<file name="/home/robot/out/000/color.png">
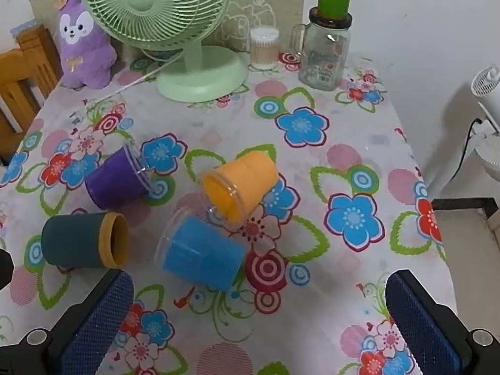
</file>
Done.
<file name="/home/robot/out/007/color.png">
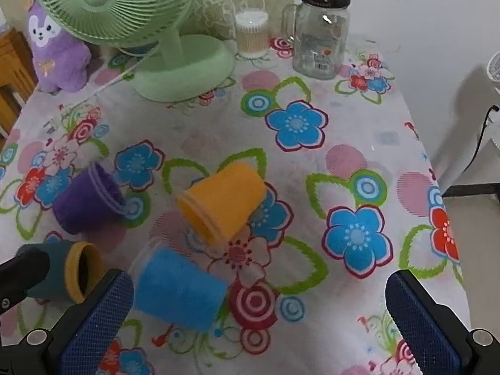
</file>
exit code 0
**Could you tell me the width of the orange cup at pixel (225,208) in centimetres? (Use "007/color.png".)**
6.1 cm

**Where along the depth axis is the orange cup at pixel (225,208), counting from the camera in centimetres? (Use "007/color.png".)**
27.4 cm

